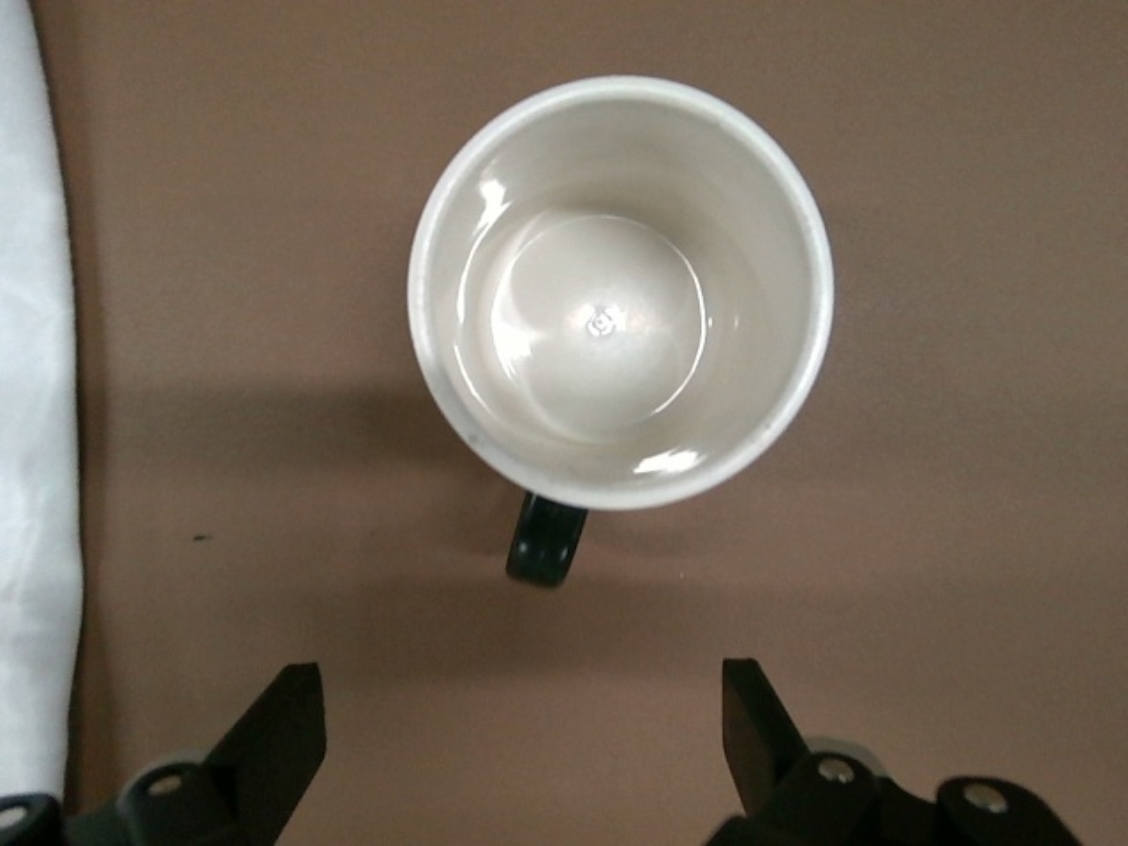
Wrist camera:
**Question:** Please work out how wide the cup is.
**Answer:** 9.8 centimetres

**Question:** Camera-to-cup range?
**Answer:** 23.1 centimetres

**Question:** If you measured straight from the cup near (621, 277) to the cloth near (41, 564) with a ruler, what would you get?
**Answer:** 22.2 centimetres

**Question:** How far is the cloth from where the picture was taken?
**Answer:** 23.2 centimetres

